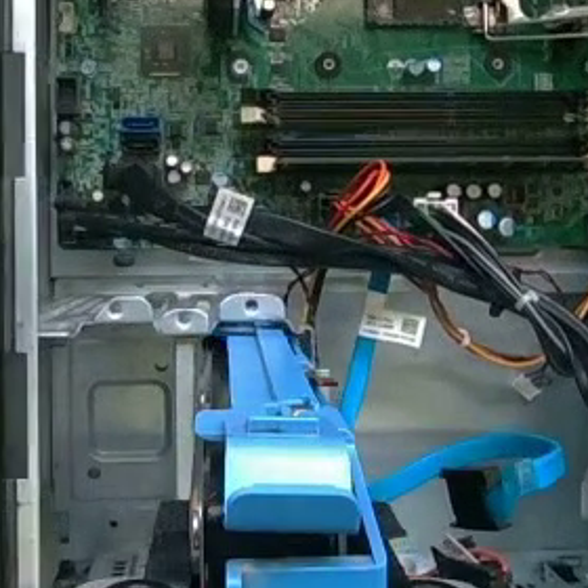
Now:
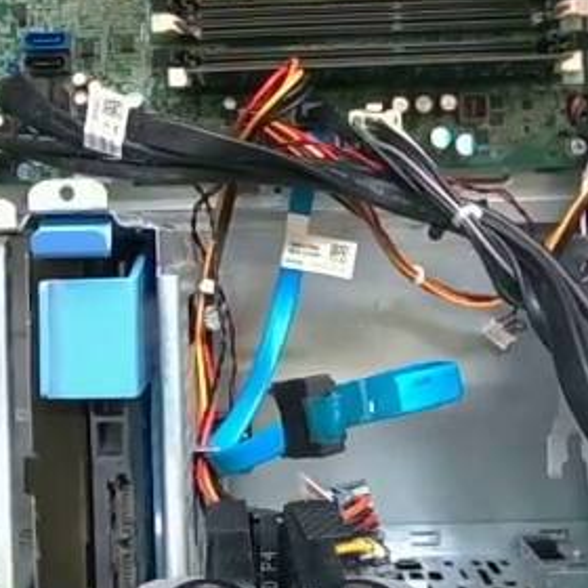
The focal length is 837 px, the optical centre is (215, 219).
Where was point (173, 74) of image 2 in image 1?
[261, 162]
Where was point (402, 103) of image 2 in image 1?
[455, 190]
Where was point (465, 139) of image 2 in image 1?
[506, 221]
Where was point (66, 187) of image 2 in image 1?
[251, 301]
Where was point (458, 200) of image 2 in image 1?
[520, 287]
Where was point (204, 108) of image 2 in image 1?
[279, 186]
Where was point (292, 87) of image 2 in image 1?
[383, 189]
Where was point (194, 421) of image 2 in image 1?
hidden
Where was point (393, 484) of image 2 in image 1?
[433, 517]
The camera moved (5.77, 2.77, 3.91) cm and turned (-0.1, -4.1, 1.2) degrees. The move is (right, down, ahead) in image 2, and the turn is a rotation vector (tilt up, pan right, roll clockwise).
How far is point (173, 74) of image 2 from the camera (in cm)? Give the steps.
Match in image 1: (261, 162)
Lens distortion: small
Corrected for the turn = (261, 162) rotated by (0.1, 4.1, -1.2) degrees = (320, 159)
Disparity in x = 320 − 173 = 147 px
Pixels from centre = 320 − 215 = 105 px
Depth = (focal length × move right − pixels from centre × move ahead) / disparity = (837 × 5.77 − 105 × 3.91) / 147 = (4829.49 − 410.55) / 147 = 4418.94 / 147 = 30.1 cm
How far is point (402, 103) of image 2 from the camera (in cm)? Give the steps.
Match in image 1: (455, 190)
Lens distortion: small
Corrected for the turn = (455, 190) rotated by (0.1, 4.1, -1.2) degrees = (521, 182)
Disparity in x = 521 − 402 = 119 px
Pixels from centre = 521 − 215 = 306 px
Depth = (focal length × move right − pixels from centre × move ahead) / disparity = (837 × 5.77 − 306 × 3.91) / 119 = (4829.49 − 1196.46) / 119 = 3633.03 / 119 = 30.5 cm
